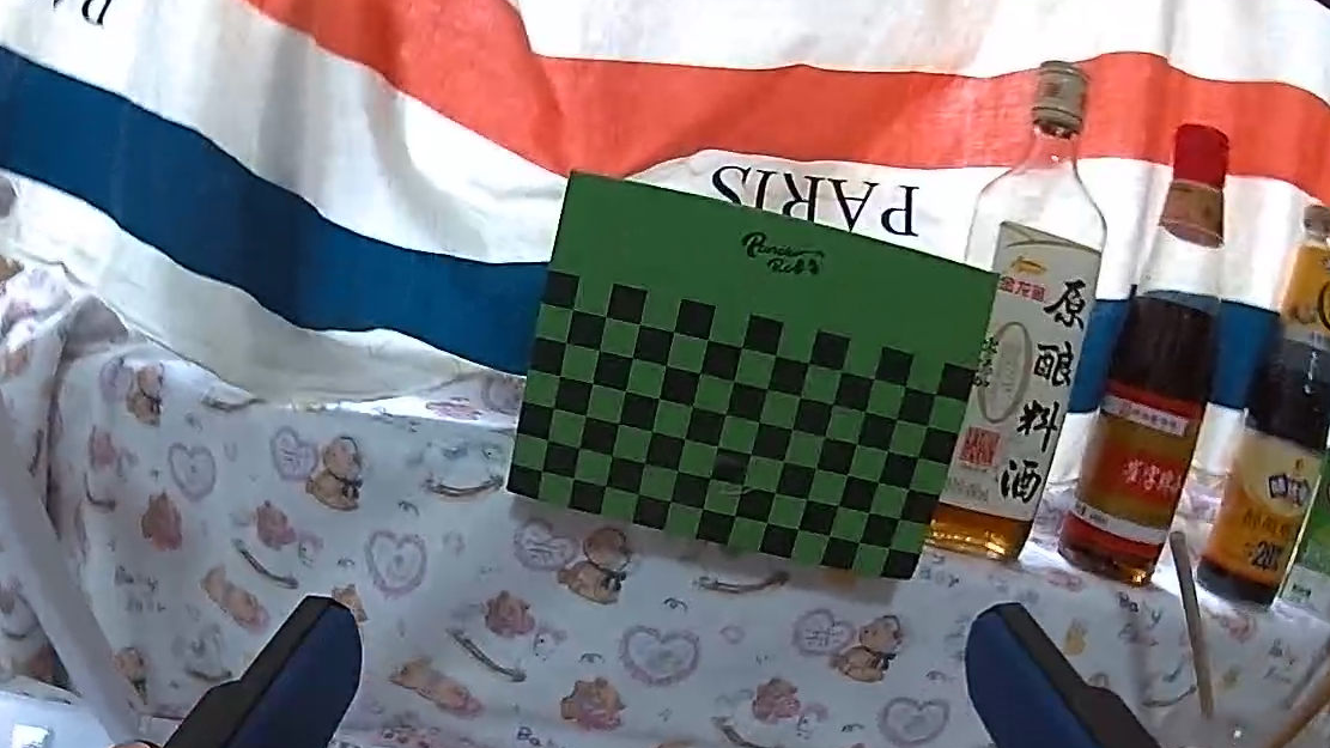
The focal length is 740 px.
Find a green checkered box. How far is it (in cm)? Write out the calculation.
Position in the image: (746, 397)
Edge pixels: (533, 329), (961, 432)
Size in the image = √((961 - 533)² + (432 - 329)²) = 440 px
Actual size ≈ 17.3 cm
Depth = focal length · actual size / size in the image = 740 · 17.3 / 440 = 29.1 cm
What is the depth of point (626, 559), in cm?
31.4
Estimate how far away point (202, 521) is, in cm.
33.3
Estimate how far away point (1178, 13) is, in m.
0.314
